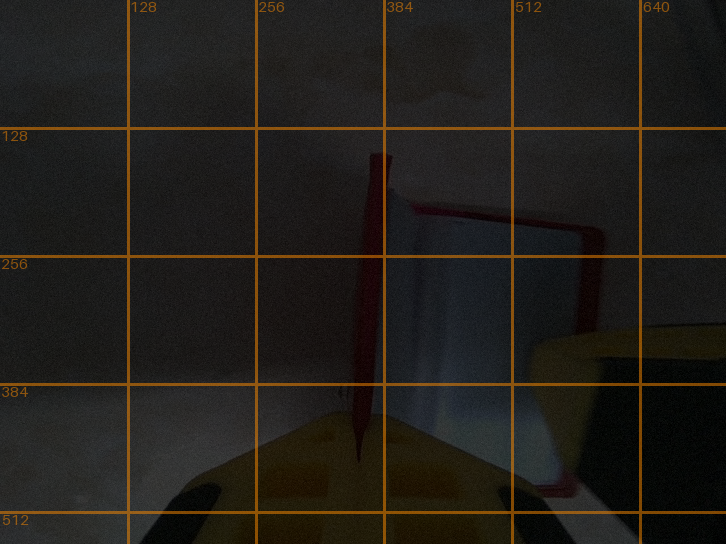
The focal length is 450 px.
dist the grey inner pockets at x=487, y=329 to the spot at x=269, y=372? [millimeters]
Approximately 79 mm

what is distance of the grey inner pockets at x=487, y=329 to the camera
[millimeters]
Approximately 162 mm

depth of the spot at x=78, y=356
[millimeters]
Approximately 136 mm

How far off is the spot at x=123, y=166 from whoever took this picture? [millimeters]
Approximately 136 mm

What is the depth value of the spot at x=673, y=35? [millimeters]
Approximately 181 mm

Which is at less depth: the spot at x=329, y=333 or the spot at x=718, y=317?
The spot at x=329, y=333

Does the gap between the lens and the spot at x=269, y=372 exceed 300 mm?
No

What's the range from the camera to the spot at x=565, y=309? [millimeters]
Approximately 171 mm

